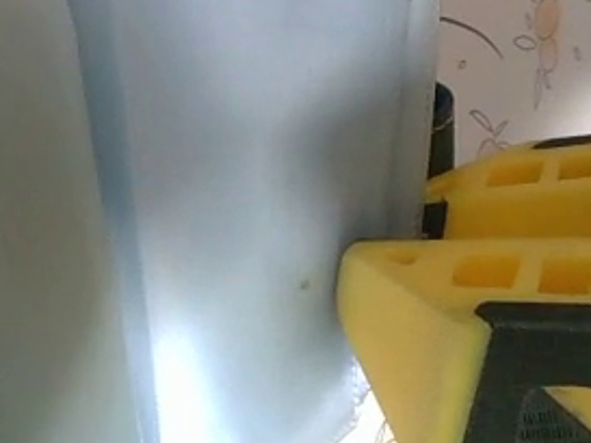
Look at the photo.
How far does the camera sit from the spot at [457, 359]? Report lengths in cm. Maybe 12.2 centimetres.
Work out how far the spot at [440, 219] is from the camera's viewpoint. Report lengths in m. It's about 0.162 metres away.
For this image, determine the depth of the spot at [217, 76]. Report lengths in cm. Depth: 11.8 centimetres.
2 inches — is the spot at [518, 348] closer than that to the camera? Nope.
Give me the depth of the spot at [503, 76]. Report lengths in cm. The camera is 20.6 centimetres from the spot at [503, 76].
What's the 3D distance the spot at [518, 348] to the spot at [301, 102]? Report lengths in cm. Estimated: 4.8 centimetres.
